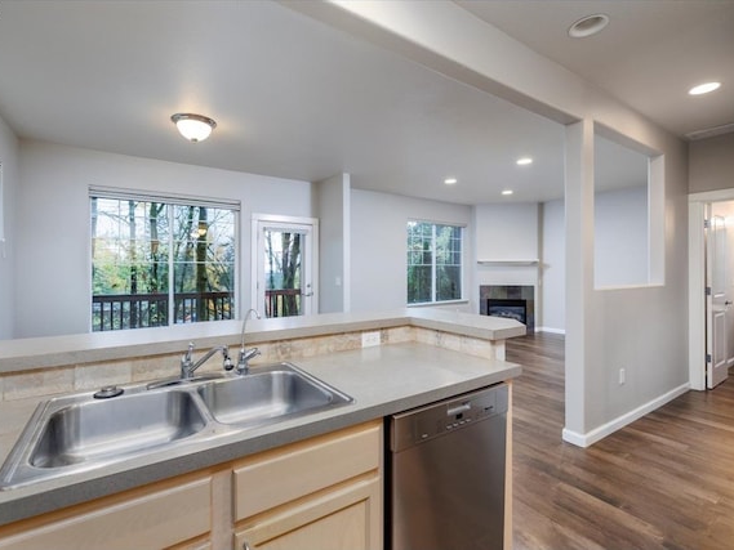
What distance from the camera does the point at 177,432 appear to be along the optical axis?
1.23 m

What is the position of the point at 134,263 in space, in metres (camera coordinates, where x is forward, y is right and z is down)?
(4.24, -2.76, -0.14)

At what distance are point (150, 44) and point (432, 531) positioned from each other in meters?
2.75

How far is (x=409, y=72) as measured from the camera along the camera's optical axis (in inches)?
94.0

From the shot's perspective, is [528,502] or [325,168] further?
[325,168]

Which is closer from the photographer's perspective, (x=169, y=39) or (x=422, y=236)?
(x=169, y=39)

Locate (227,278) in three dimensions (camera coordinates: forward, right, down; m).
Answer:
(4.89, -1.89, 0.05)

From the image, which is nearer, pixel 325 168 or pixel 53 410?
pixel 53 410

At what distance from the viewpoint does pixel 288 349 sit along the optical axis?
164 centimetres

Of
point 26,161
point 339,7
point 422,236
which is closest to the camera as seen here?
point 339,7

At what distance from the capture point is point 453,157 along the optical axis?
14.0 feet

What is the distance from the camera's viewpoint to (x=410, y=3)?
1.65 m

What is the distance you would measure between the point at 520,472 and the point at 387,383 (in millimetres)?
1634

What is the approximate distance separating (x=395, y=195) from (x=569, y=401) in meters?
4.43

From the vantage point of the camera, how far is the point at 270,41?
2.04 meters

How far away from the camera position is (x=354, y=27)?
154 centimetres

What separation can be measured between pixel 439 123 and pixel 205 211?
3.15 meters

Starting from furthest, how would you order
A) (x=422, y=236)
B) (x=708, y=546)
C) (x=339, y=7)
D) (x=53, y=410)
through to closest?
(x=422, y=236), (x=708, y=546), (x=339, y=7), (x=53, y=410)

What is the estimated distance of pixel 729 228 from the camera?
458 cm

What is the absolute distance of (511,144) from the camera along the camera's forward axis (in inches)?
150

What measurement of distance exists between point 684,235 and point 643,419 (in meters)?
1.95

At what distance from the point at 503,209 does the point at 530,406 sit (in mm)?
4870

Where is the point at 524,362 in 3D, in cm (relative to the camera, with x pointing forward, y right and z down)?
(509, 214, 120)
